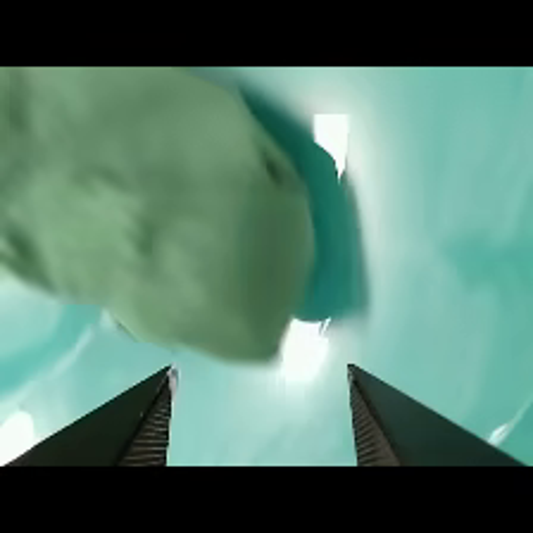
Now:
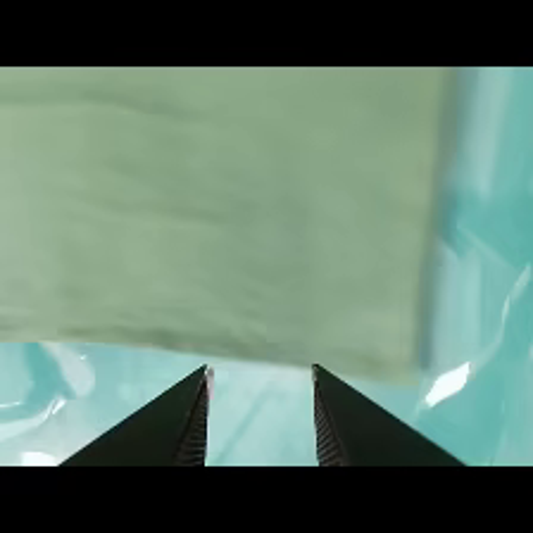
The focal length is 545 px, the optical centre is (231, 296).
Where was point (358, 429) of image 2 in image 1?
on the gripper
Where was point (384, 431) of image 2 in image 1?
on the gripper
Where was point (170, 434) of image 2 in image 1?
on the gripper
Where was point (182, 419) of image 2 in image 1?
on the gripper
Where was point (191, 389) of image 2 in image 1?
on the gripper
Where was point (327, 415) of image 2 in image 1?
on the gripper
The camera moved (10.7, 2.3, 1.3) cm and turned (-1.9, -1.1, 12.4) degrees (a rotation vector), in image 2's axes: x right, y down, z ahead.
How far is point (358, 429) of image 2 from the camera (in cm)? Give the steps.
Match in image 1: it moves with the camera, so can't triangulate
Depth ~ 12.0 cm
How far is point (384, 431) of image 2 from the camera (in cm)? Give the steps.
Match in image 1: it moves with the camera, so can't triangulate
Depth ~ 11.8 cm
